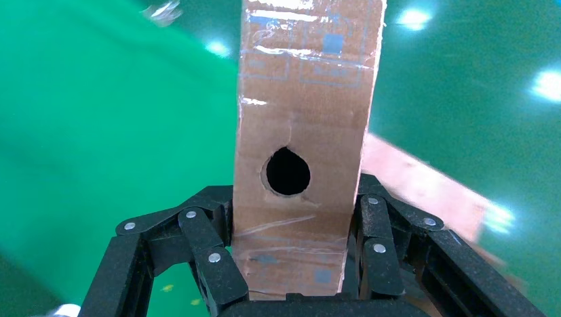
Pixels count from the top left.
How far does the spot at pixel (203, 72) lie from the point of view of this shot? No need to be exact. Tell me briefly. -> The camera sees the spot at pixel (203, 72) at a depth of 58 cm.
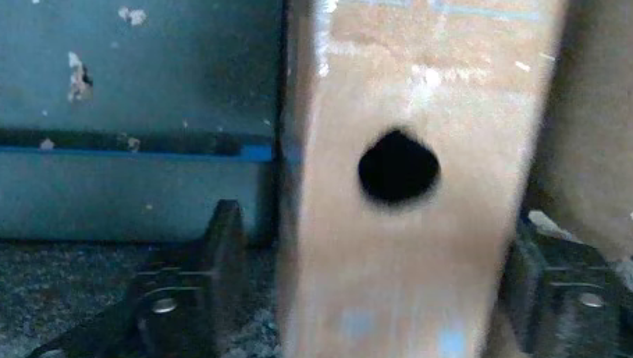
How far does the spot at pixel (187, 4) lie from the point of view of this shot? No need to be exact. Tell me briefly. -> The camera sees the spot at pixel (187, 4) at a depth of 26 cm.
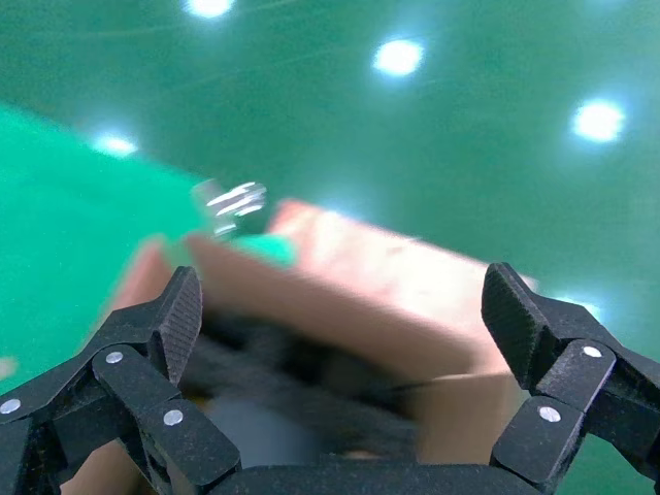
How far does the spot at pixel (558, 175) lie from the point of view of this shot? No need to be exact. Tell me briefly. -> The camera sees the spot at pixel (558, 175) at a depth of 55 cm.
